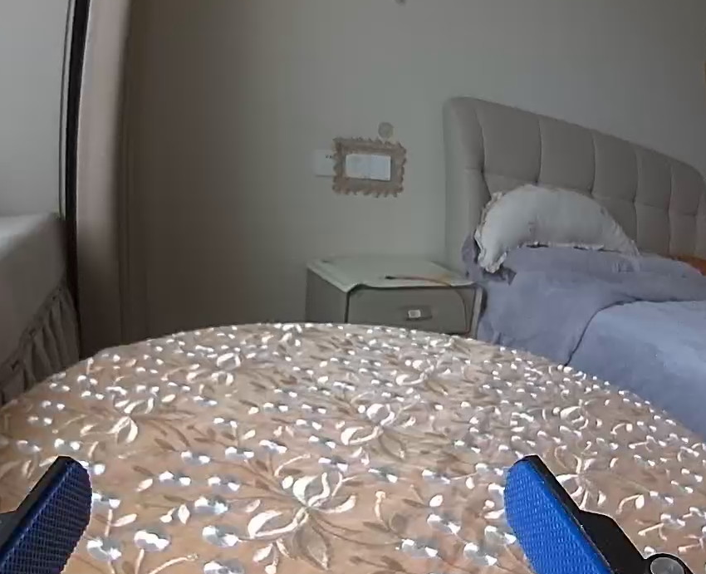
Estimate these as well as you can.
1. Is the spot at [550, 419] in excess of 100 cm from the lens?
No.
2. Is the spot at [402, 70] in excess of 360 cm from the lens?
No.
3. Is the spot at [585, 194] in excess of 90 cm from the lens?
Yes.
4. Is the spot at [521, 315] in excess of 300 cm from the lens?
No.
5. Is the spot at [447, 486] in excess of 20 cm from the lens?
Yes.
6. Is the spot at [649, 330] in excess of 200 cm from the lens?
No.
